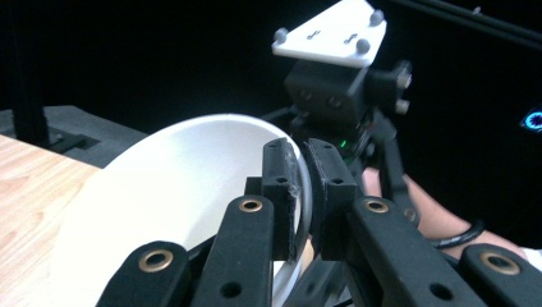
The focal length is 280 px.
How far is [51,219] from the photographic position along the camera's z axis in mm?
328

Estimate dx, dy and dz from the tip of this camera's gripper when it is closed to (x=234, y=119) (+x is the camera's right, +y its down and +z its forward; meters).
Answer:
(-0.031, -0.028, 0.050)

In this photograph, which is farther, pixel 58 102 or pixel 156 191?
pixel 58 102

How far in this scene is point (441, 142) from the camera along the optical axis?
1017 millimetres

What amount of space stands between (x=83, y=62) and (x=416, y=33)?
4.656 feet

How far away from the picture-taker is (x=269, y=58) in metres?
1.103

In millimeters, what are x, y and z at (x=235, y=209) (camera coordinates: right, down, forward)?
(-9, 14, 69)

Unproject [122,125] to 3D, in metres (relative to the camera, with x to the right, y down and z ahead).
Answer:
(-0.823, -0.154, 1.525)

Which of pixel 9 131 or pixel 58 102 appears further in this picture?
pixel 58 102

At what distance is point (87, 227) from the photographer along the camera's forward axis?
0.123 metres

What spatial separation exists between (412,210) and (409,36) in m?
0.927

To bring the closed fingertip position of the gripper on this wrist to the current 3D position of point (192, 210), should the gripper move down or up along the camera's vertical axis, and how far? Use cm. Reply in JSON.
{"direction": "down", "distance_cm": 2.6}

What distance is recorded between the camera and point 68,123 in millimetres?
1434

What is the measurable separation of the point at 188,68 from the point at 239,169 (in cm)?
116.1

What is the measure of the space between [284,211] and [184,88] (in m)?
1.289

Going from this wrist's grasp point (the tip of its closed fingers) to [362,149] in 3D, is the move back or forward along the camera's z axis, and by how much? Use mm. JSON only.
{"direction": "forward", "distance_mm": 44}

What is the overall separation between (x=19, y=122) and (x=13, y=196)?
1124mm

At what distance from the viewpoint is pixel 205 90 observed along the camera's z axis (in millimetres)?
1240

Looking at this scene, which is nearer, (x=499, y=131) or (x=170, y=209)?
(x=170, y=209)

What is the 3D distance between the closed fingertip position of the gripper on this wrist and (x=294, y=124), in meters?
0.070

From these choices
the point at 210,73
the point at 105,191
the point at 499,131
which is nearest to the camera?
the point at 105,191

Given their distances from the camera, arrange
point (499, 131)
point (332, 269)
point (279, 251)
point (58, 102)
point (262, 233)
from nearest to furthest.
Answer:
point (262, 233) < point (279, 251) < point (332, 269) < point (499, 131) < point (58, 102)

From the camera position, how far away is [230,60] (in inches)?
45.22

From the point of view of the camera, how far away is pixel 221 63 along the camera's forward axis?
1162mm

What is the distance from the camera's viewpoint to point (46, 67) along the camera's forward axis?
4.343ft

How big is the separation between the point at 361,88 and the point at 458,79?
97.0 cm

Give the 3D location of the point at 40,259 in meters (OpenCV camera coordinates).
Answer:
(-0.239, 0.109, 0.285)
